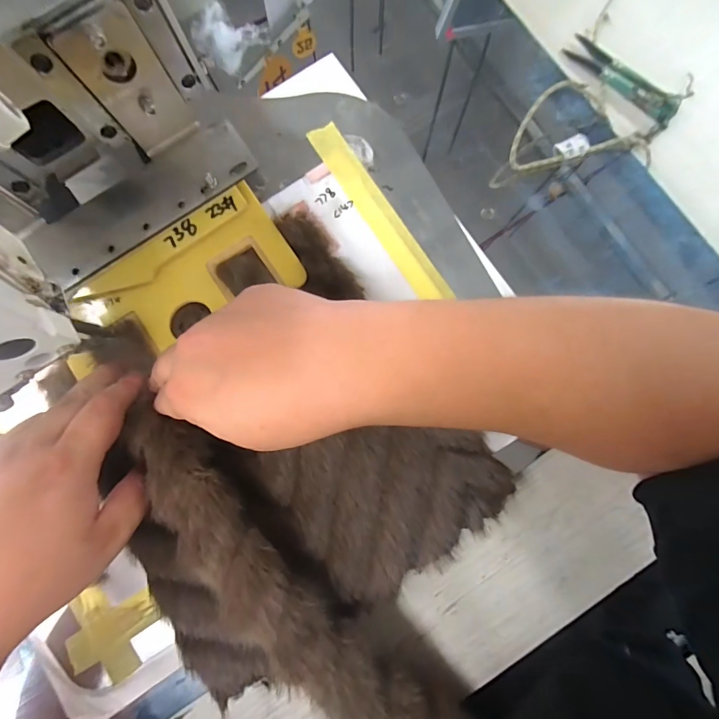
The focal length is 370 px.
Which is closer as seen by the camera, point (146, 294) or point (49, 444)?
point (49, 444)

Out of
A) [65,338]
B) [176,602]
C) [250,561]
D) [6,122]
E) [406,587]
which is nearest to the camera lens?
[6,122]

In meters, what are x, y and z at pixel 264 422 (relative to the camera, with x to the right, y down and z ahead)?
(-0.045, 0.030, 0.173)

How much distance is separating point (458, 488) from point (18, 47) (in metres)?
0.35

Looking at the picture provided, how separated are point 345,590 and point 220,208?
28.6cm

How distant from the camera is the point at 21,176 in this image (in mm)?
245

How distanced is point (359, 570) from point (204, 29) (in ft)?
1.44

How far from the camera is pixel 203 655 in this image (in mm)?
242

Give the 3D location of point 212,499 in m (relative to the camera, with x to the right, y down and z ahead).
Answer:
(-0.091, 0.086, 0.226)

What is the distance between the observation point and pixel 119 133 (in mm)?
253

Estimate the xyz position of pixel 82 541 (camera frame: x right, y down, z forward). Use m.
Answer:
(-0.154, 0.101, 0.204)

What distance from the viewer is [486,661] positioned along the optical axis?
0.885ft

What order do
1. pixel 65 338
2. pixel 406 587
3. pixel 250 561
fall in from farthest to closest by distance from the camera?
1. pixel 406 587
2. pixel 250 561
3. pixel 65 338

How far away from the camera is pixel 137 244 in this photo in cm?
27.2

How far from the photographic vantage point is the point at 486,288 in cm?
28.1

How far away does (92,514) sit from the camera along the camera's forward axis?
0.690 feet

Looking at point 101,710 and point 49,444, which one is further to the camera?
point 101,710

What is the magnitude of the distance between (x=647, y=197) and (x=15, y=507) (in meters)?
0.46

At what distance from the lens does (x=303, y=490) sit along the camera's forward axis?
0.26 m

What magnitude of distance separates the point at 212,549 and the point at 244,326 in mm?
137

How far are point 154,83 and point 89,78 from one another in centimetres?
3.8

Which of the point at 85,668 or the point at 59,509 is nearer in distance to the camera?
the point at 59,509

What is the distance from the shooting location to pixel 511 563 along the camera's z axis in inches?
10.84
